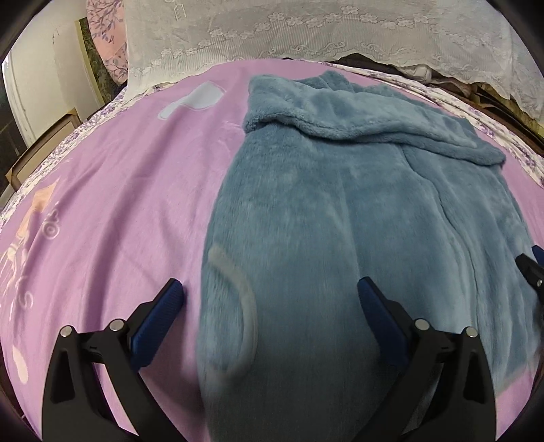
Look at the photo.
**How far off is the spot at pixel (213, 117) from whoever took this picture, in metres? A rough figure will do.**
About 0.25 m from the camera.

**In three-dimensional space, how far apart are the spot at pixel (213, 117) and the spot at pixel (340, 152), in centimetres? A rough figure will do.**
They're about 18 cm apart.

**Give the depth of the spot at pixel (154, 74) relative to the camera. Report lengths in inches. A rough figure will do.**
Approximately 23 in.

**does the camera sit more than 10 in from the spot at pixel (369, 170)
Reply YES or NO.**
NO

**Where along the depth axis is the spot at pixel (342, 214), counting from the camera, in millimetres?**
Its depth is about 126 mm.

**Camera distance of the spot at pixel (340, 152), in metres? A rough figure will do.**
Its depth is about 0.17 m.

